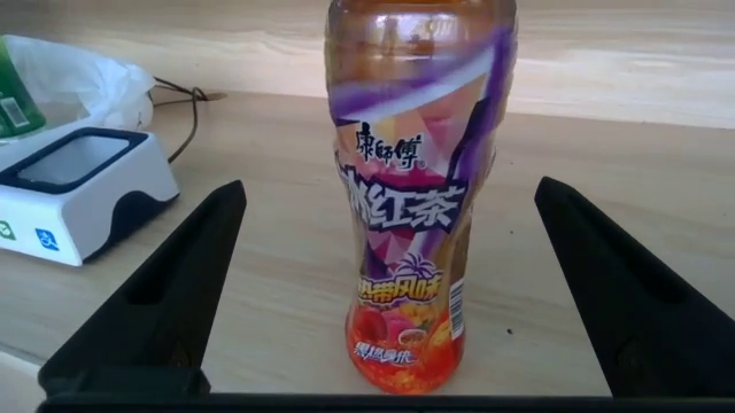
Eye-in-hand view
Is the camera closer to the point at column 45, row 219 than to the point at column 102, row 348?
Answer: Nope
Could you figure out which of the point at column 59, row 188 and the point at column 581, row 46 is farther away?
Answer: It's the point at column 581, row 46.
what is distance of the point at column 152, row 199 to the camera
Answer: I'd estimate 34.2 cm.
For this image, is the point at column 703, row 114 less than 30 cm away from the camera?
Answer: Nope
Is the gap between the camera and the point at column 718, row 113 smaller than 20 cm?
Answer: Nope
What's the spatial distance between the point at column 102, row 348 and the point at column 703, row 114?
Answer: roughly 62.4 cm
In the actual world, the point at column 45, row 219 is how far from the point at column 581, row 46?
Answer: Looks like 57.6 cm.
